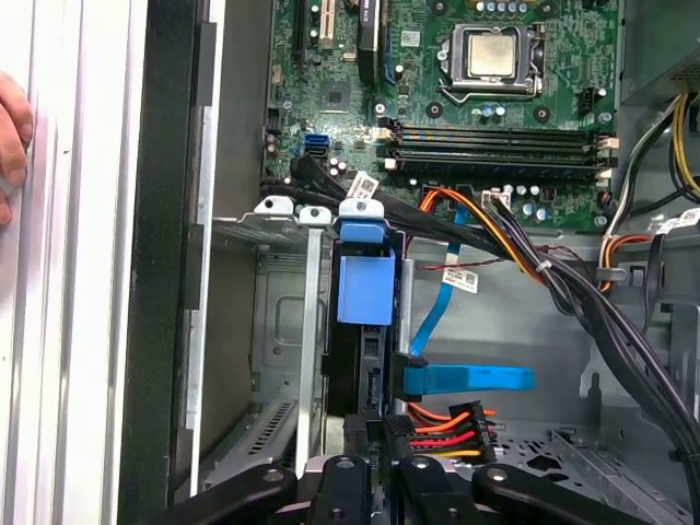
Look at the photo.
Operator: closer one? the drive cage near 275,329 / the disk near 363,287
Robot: the disk
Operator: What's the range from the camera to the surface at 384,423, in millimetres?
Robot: 153 millimetres
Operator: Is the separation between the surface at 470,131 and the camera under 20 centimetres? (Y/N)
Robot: N
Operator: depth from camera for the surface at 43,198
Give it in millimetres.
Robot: 345 millimetres
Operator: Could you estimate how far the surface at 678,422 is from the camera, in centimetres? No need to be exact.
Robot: 19 centimetres
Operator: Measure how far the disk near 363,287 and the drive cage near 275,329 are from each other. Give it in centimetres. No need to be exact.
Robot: 17 centimetres
